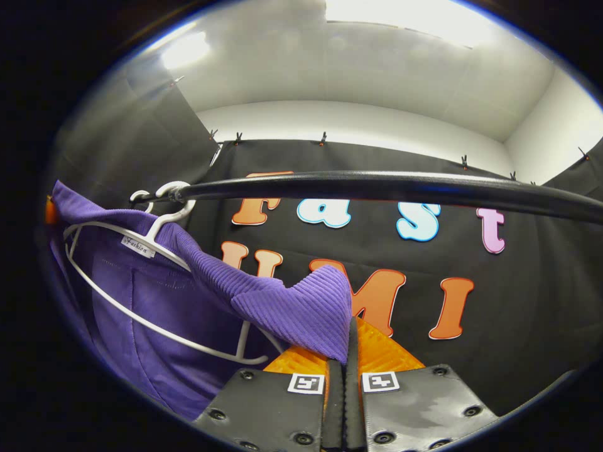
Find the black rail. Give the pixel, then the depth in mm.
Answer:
(413, 188), 93 mm

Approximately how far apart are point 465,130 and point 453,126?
0.485ft

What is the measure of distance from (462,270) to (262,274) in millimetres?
860

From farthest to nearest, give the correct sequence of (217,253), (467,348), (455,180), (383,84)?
(383,84)
(217,253)
(467,348)
(455,180)

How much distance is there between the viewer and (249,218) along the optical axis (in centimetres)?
98.6

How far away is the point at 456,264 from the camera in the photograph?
0.63 metres

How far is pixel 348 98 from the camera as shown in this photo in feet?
5.87

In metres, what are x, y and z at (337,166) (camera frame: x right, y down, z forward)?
(0.182, -0.359, 1.009)

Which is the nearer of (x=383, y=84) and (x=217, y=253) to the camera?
(x=217, y=253)

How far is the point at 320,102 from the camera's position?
6.058 ft

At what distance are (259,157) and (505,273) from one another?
61.09 inches

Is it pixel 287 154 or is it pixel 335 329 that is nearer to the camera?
pixel 335 329

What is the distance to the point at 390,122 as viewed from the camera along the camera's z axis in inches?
60.32

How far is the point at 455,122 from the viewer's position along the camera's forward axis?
1465 millimetres

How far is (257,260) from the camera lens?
0.87 m

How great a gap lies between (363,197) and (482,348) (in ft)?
3.25

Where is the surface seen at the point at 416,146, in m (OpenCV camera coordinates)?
(0.898, -0.756, 1.317)

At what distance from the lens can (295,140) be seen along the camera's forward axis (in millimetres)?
1192
